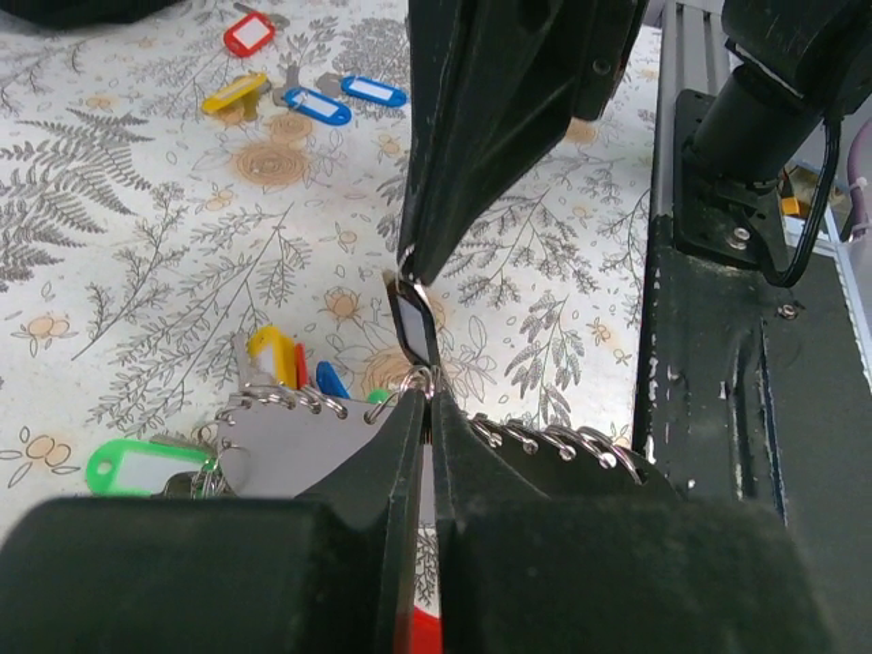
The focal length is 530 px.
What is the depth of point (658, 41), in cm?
51.1
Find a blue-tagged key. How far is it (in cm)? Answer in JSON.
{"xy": [304, 101], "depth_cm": 35.5}
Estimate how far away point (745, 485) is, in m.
0.24
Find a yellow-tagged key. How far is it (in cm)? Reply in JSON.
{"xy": [270, 348], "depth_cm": 23.1}
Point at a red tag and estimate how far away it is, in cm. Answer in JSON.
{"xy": [252, 33], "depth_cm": 38.9}
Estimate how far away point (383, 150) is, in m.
0.34
